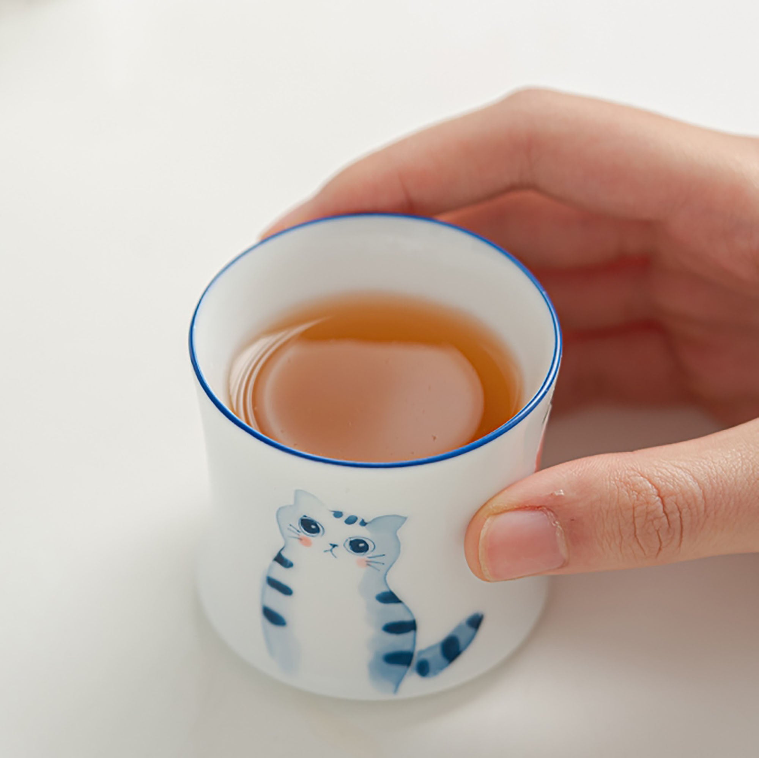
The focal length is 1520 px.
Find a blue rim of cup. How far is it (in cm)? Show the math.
Position in the image: (413, 462)
Opposite edges: (192, 361), (559, 355)
Apparent size = √((559 − 192)² + (361 − 355)²) = 367 px
True size ≈ 6.2 cm
Depth = focal length × true size ÷ apparent size = 1520 × 6.2 ÷ 367 = 25.7 cm
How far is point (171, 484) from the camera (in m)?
0.327
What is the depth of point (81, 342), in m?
0.353
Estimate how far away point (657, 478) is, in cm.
26.6
